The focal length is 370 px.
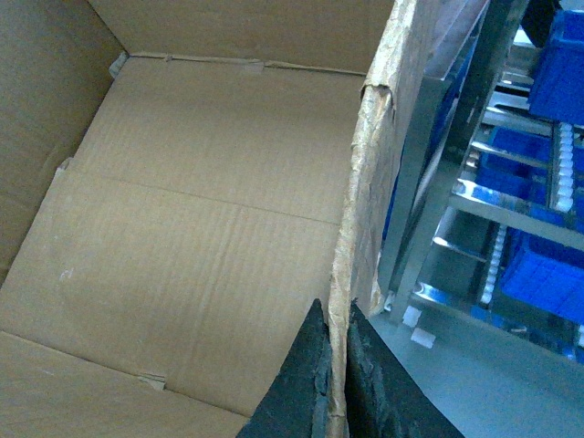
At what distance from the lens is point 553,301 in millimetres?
928

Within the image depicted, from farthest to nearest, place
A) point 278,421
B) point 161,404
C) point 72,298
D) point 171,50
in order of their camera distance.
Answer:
point 171,50
point 72,298
point 161,404
point 278,421

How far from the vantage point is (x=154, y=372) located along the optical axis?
260mm

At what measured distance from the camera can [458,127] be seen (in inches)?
23.28

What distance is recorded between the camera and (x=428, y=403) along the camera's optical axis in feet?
0.214

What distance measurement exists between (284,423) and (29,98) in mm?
346

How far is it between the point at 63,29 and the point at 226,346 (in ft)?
0.973

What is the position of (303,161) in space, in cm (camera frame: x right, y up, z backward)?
(0.6, 5.4, -30.3)

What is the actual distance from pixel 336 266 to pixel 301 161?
0.224 meters

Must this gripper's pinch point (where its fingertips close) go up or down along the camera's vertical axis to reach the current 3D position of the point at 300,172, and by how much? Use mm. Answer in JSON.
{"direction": "up", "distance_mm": 67}

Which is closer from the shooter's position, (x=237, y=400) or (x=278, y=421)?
(x=278, y=421)

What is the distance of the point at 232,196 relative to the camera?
11.87 inches

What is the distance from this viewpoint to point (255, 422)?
0.062 m

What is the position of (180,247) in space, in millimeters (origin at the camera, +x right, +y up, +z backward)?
(-92, -17, -291)

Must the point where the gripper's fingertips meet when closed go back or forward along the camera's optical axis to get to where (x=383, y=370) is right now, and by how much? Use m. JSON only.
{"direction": "back", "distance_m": 0.030}

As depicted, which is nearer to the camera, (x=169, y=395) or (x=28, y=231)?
(x=169, y=395)

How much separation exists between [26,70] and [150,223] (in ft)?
0.503

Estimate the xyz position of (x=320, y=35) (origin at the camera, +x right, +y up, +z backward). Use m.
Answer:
(0.020, 0.152, -0.289)

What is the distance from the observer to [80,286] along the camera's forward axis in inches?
11.43

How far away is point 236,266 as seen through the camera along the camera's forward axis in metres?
0.278

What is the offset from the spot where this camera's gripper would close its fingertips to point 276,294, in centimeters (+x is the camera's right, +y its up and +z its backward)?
(-2.3, -2.6, -16.5)

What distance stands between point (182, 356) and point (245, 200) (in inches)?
4.98

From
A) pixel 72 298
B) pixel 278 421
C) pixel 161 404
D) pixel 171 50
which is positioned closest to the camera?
pixel 278 421

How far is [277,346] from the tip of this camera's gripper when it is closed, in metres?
0.164

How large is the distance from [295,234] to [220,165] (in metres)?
0.093

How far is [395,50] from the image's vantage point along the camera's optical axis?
0.314 feet
